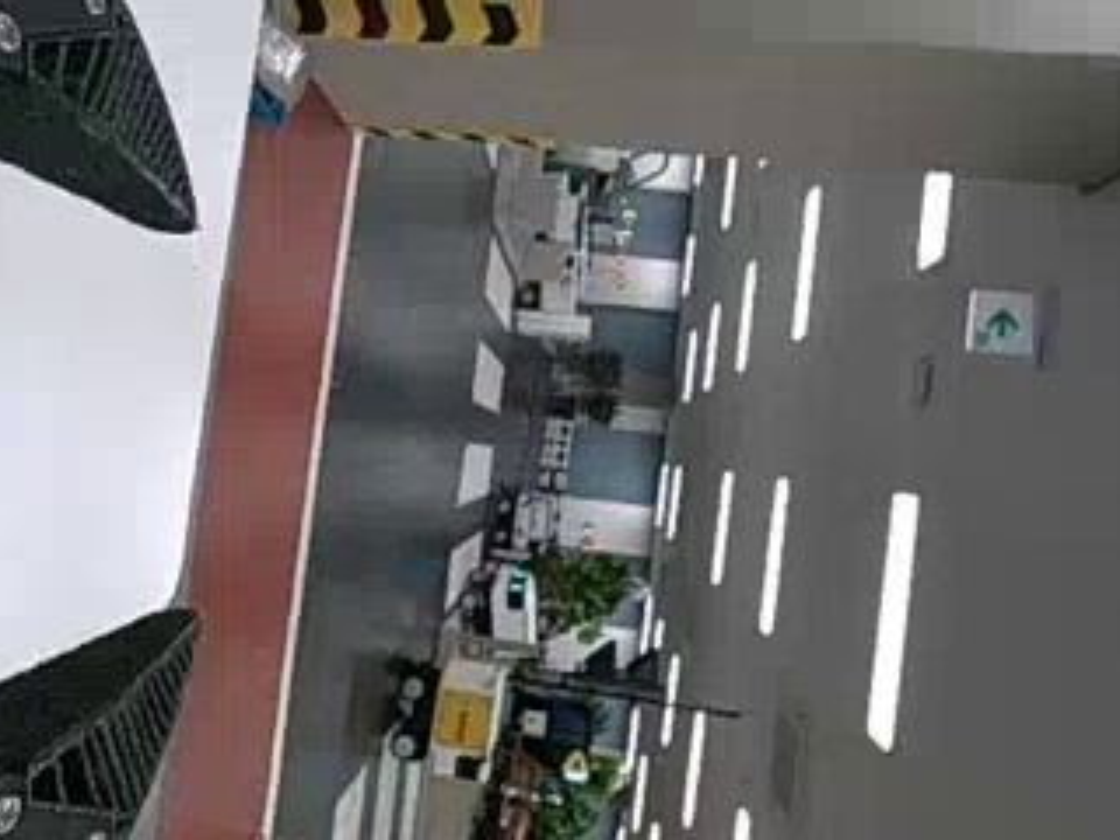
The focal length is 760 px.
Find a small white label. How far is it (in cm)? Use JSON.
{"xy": [1002, 309], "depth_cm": 277.5}
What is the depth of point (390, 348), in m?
4.11
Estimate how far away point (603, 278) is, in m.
14.70
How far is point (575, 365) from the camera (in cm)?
1539.0
